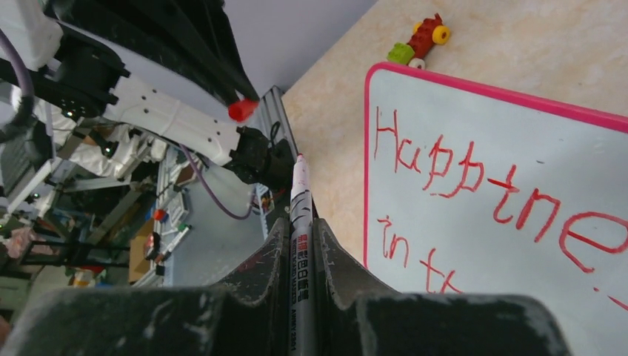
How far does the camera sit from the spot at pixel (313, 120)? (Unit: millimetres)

The estimated depth of the spot at pixel (313, 120) from the camera is 692mm.

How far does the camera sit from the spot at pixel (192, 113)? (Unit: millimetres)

The estimated depth of the spot at pixel (192, 113) from the camera is 518mm.

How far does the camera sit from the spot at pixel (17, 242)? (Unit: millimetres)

The estimated depth of the spot at pixel (17, 242) from the camera is 2439mm.

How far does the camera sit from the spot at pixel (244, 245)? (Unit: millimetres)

The estimated depth of the spot at pixel (244, 245) from the camera is 676mm.

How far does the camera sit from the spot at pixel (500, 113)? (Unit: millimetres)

The estimated depth of the spot at pixel (500, 113) from the camera is 197mm.

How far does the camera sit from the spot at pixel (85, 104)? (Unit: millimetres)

The estimated depth of the spot at pixel (85, 104) from the camera is 427mm.

